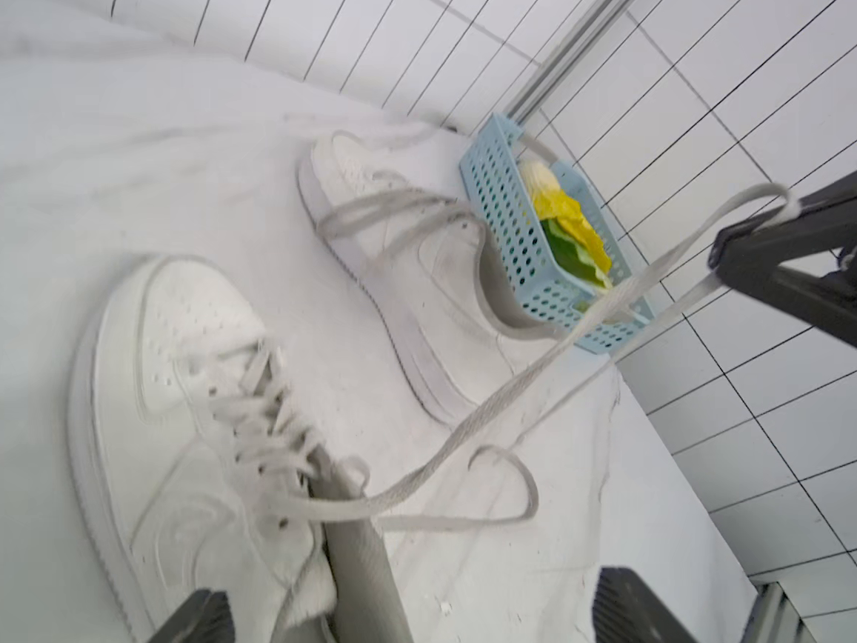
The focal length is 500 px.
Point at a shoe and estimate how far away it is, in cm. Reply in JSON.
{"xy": [407, 237], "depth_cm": 38.0}
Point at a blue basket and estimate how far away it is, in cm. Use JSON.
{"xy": [555, 295], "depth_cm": 52.5}
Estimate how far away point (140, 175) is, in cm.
34.9
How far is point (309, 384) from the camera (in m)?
0.350
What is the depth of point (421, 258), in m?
0.374
